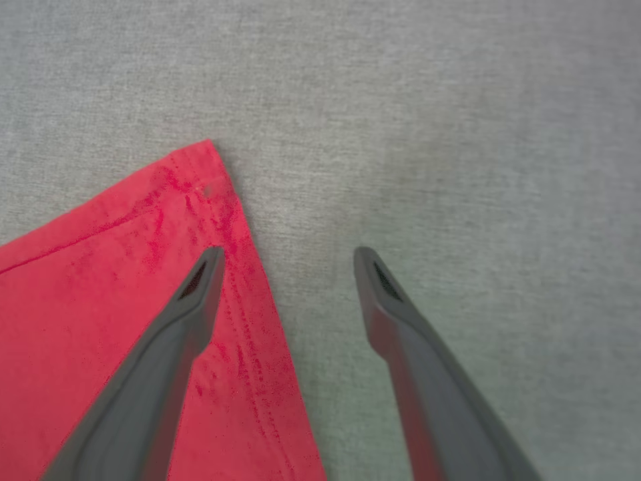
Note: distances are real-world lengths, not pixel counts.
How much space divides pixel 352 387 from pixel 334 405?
10 mm

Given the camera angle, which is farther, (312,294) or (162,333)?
(312,294)

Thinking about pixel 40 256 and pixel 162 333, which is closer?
pixel 162 333

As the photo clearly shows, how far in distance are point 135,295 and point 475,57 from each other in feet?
0.563

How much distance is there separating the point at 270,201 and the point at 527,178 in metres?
0.102

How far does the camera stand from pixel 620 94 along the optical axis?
0.140m

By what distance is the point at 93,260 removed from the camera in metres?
0.129

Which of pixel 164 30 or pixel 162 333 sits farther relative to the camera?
pixel 164 30

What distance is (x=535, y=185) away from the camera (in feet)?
0.445

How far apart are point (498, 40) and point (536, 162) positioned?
0.175 feet

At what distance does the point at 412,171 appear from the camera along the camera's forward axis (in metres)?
0.134

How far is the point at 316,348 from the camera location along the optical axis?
130 mm

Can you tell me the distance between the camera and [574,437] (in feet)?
0.438

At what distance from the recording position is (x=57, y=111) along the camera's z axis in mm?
134

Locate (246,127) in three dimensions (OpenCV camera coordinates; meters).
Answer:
(-0.031, -0.048, 0.134)

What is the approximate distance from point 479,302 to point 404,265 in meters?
0.032

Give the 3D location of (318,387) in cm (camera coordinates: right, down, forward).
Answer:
(-0.1, 5.8, 12.9)

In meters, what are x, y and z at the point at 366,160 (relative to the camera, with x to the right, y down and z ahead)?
(0.018, -0.032, 0.134)

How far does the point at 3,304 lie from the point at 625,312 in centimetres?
26.3

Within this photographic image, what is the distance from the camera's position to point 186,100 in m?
0.134

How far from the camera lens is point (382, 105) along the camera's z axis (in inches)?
5.35
